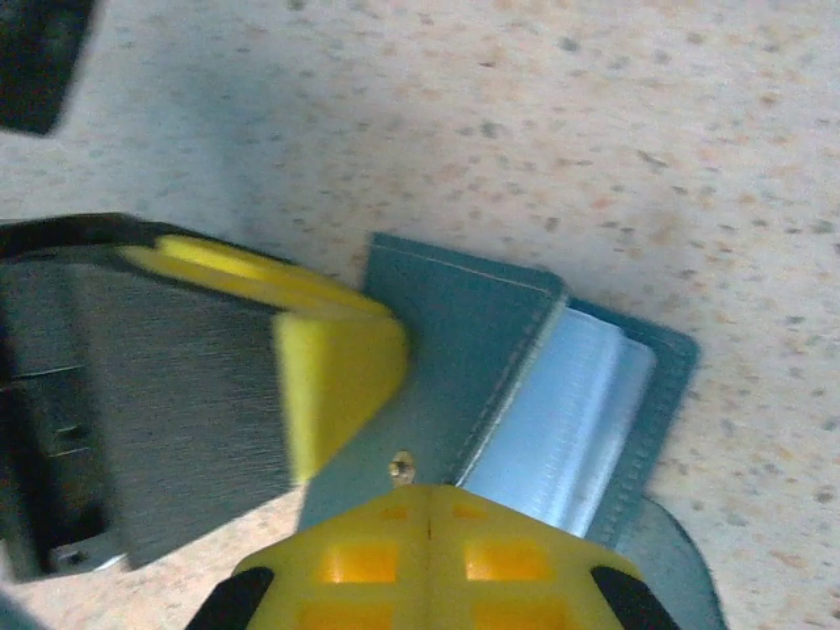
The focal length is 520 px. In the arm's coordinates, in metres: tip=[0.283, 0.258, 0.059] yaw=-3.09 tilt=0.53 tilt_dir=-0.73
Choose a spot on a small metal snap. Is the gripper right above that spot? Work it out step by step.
Small metal snap: pixel (403, 462)
Spot straight below the gripper: (465, 469)
Offset right in the picture ≈ -0.017 m
Offset up in the picture ≈ -0.003 m
Picture right, in the arm's axes = (cos(yaw), sin(yaw)) = (cos(-3.09), sin(-3.09)) = (-0.999, -0.052)
Picture up, in the arm's axes = (-sin(yaw), cos(yaw)) = (0.052, -0.999)
Move = offset right × picture right + offset up × picture up = -0.017 × (-0.999, -0.052) + (-0.003) × (0.052, -0.999) = (0.017, 0.004) m
Goal = tip + move = (0.283, 0.258) + (0.017, 0.004) = (0.300, 0.262) m
Length of the move = √(0.017² + 0.004²) = 0.017 m
Lined up (within 0.02 m)? 0.017 < 0.02, so yes
